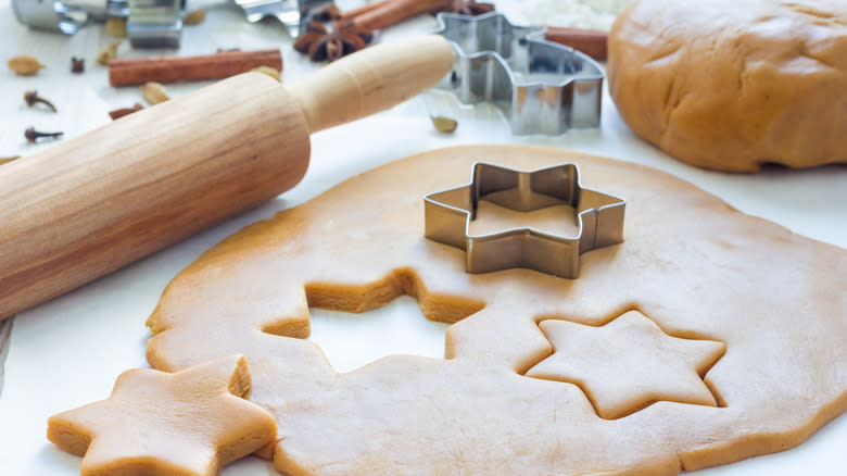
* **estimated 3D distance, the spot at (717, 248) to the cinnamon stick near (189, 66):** 10 inches
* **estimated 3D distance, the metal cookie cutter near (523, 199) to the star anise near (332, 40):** 7 inches
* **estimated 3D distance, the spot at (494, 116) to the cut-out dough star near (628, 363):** 7 inches
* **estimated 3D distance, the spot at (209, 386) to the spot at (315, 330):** 2 inches
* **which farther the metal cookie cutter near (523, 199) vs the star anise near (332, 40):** the star anise
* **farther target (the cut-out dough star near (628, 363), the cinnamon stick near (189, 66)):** the cinnamon stick
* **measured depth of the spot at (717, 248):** 17 inches
